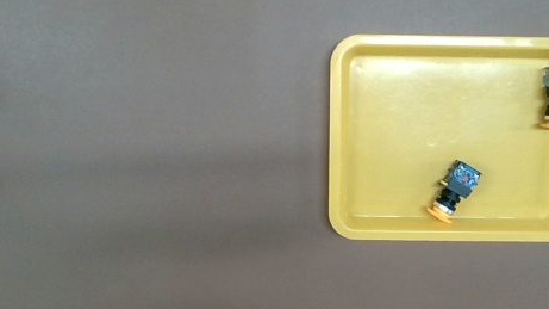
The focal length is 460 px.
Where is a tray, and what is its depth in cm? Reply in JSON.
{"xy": [399, 136], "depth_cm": 61.5}
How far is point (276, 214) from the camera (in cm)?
63.9
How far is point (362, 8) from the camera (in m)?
0.580
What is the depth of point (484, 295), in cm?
66.1
